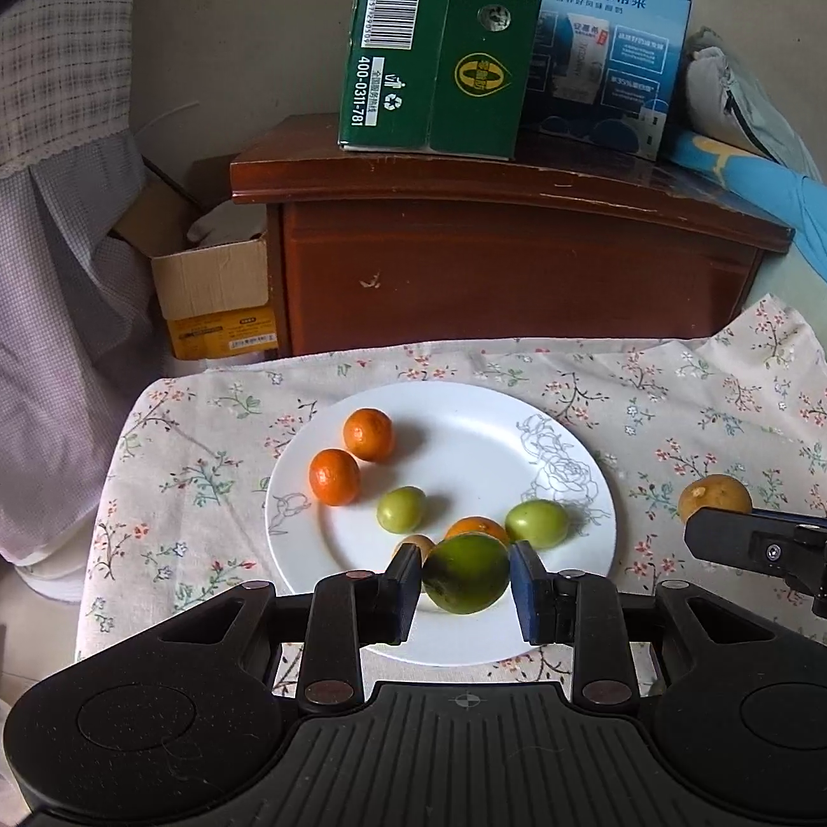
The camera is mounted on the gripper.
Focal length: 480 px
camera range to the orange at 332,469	25.5 centimeters
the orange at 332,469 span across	2.9 centimeters
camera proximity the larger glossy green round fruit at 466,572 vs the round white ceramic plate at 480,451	The larger glossy green round fruit
